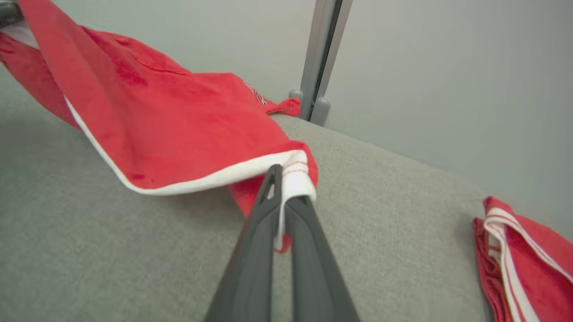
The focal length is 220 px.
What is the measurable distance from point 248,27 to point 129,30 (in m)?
0.430

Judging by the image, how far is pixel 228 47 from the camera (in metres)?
0.550

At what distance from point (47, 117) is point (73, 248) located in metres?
0.172

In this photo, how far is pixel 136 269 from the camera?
5.40 inches

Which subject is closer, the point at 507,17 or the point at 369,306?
the point at 369,306

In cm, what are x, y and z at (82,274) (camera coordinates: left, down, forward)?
(12.7, 7.3, 13.0)

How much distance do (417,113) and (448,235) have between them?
353mm

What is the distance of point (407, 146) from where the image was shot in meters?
0.527

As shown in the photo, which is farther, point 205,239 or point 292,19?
point 292,19

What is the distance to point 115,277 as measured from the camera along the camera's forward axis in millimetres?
132

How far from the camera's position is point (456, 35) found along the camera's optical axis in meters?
0.361

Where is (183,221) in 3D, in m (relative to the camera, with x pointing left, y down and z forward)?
(0.076, 0.048, 0.163)

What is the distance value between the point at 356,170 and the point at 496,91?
14.51 inches

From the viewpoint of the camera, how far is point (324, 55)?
490 millimetres

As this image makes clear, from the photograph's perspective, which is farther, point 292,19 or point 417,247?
point 292,19

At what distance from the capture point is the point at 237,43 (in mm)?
534

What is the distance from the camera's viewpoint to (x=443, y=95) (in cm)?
42.8

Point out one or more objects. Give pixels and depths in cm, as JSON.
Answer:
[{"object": "grey metal post", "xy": [319, 53], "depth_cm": 48.3}]
